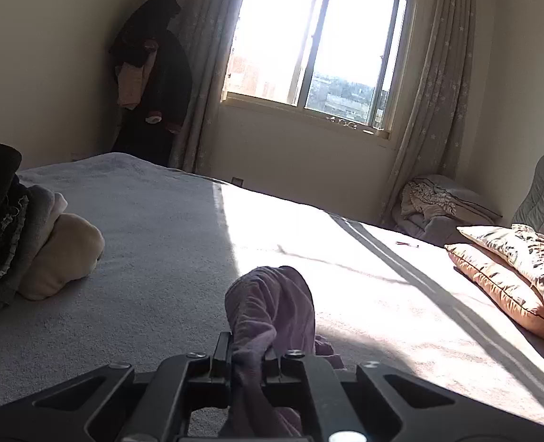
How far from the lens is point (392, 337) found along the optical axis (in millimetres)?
577

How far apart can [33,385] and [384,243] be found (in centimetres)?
126.8

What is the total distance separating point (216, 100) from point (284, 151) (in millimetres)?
619

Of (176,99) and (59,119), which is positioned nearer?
(59,119)

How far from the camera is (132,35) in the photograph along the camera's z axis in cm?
200.1

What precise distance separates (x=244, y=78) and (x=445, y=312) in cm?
233.1

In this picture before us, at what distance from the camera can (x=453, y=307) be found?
2.650ft

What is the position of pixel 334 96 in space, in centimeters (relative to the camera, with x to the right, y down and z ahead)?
(49.9, -97.6, 262.8)

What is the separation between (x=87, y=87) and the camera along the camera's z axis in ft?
6.21

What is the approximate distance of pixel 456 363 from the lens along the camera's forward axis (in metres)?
0.53

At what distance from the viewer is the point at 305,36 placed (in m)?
2.51

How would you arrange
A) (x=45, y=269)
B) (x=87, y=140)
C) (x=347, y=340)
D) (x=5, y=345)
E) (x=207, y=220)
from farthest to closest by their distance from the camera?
1. (x=87, y=140)
2. (x=207, y=220)
3. (x=347, y=340)
4. (x=45, y=269)
5. (x=5, y=345)

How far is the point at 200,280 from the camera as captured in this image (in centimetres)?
61.1

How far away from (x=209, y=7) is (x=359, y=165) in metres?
1.63

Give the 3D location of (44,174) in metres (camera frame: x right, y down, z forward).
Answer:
(-0.758, -0.175, 1.006)

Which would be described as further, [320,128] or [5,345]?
[320,128]

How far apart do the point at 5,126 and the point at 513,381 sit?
2.06m

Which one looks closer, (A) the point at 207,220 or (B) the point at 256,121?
(A) the point at 207,220

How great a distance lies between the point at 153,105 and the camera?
7.092 ft

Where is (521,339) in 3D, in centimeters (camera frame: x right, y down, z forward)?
(65.8, 28.3, 70.8)

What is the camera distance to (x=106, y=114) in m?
2.22

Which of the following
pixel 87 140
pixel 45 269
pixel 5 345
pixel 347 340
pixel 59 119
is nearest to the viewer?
pixel 5 345

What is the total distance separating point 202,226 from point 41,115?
1373 mm
